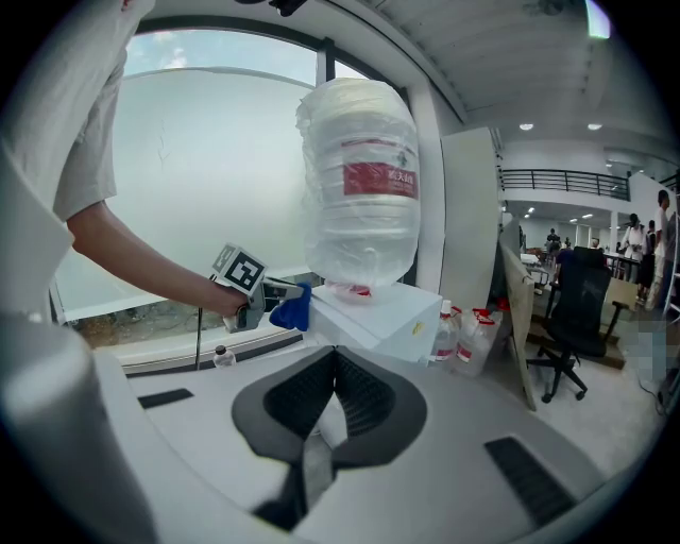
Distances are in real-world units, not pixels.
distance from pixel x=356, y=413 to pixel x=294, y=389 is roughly 4.3cm
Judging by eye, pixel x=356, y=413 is 7.7cm from the camera.
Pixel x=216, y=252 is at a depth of 63.4cm.
